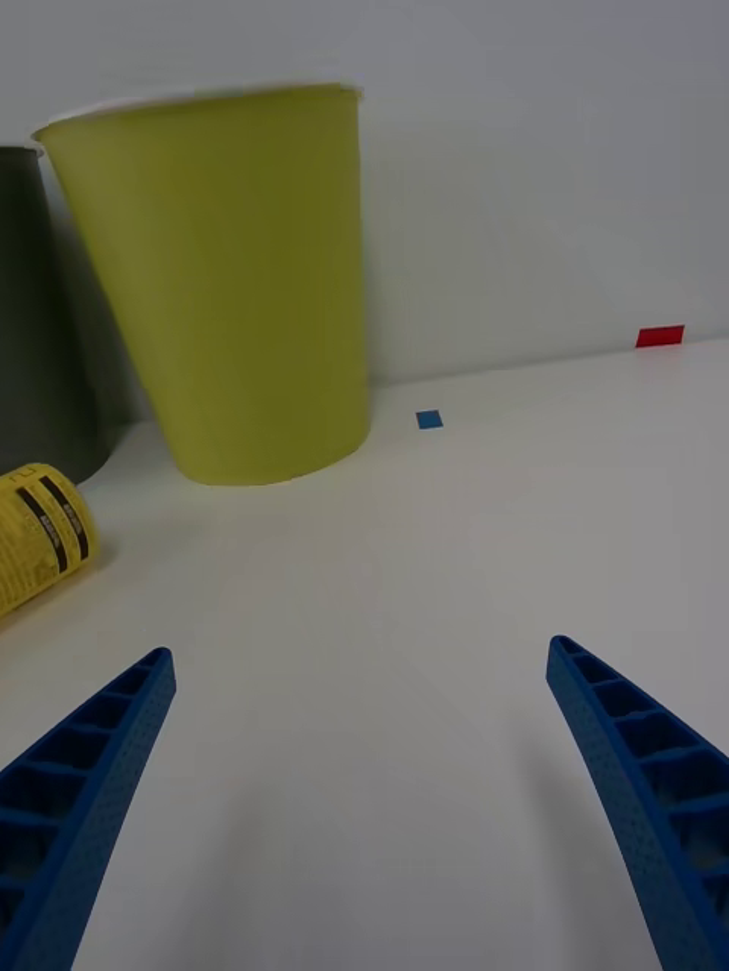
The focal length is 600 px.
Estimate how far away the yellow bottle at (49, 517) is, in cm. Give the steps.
Physical span ~ 6.4 cm
Edges: (49, 466), (49, 586)
Span in pixels = 586 - 466 = 120 px
Distance = focal length * physical span / span in pixels = 600 * 6.4 / 120 = 32.0 cm
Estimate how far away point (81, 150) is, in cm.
31.9
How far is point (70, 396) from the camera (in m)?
0.450
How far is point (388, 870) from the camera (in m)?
0.172
